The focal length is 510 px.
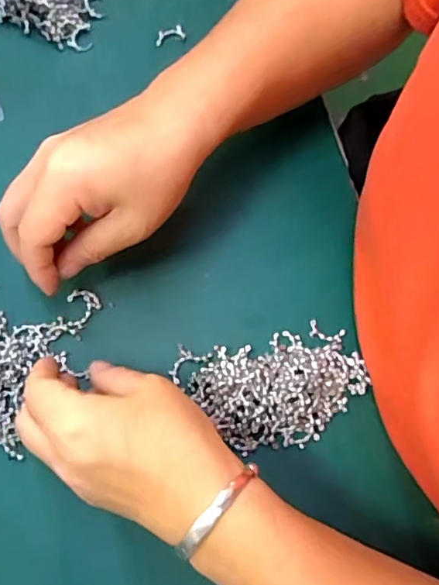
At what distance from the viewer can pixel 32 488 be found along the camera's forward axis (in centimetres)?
28.4

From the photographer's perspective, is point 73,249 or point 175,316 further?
point 175,316

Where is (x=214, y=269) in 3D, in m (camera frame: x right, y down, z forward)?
(-0.005, -0.014, 0.337)

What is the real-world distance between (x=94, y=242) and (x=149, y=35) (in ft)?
0.656

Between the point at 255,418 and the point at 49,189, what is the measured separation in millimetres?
171

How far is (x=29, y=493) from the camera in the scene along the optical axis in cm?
28.3

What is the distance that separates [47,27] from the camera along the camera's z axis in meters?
0.375

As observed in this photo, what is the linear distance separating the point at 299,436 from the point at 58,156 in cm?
20.7

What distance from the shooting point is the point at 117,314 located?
0.322 metres

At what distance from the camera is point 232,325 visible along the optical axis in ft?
1.076

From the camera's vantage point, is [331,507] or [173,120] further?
[331,507]

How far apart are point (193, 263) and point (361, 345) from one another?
116 mm

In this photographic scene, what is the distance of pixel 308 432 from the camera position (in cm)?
30.8

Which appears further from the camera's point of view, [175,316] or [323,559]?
[175,316]

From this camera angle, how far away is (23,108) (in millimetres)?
362

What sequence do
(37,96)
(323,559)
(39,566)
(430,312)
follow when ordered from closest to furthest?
(323,559), (430,312), (39,566), (37,96)

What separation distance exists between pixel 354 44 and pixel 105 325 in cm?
21.6

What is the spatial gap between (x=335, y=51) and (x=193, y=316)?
0.555 ft

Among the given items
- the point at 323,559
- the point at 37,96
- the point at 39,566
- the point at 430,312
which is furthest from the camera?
the point at 37,96

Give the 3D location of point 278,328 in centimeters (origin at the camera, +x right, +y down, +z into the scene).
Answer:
(3.6, 2.4, 33.0)

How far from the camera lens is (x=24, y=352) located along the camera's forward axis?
0.302m

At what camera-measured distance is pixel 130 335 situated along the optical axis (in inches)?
12.60

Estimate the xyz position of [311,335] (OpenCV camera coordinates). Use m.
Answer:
(0.056, 0.028, 0.331)
